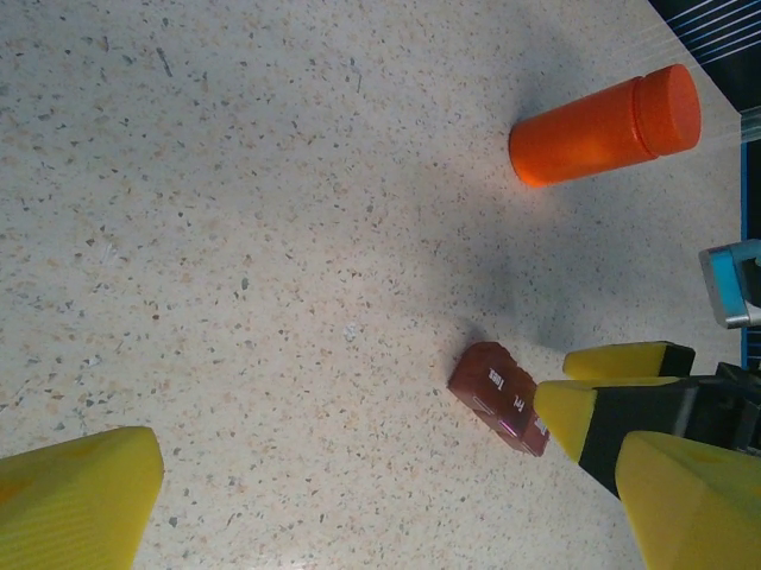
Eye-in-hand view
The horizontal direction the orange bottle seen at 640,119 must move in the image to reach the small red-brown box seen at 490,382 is left.
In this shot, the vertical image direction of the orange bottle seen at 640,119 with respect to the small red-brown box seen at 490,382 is up.
